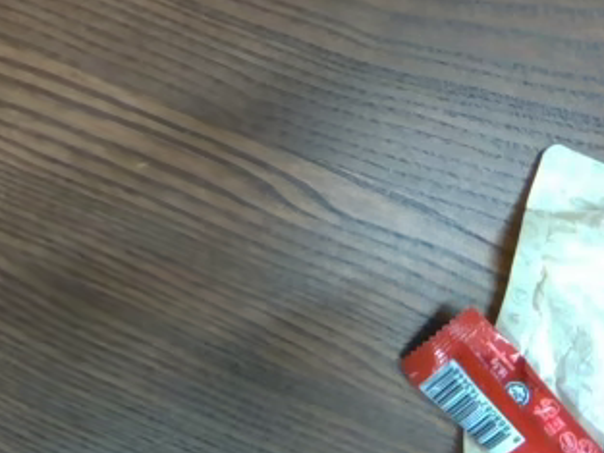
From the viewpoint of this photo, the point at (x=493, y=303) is 22.6 centimeters away.
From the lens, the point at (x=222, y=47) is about 22.5 centimeters away.
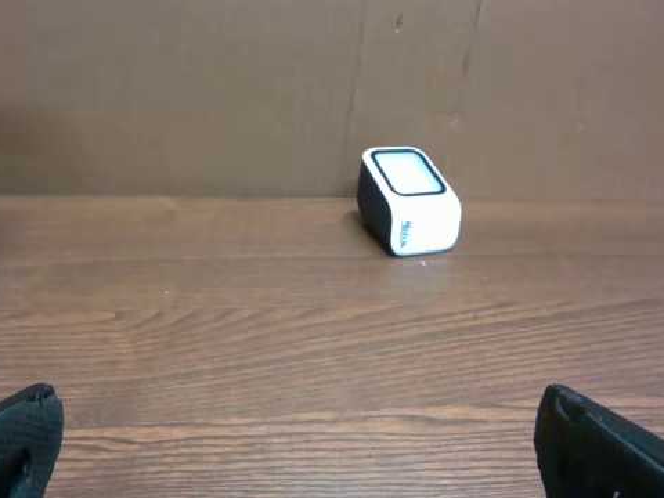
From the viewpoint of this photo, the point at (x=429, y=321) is 41.4 centimeters away.
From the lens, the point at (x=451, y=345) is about 39.0 centimeters away.
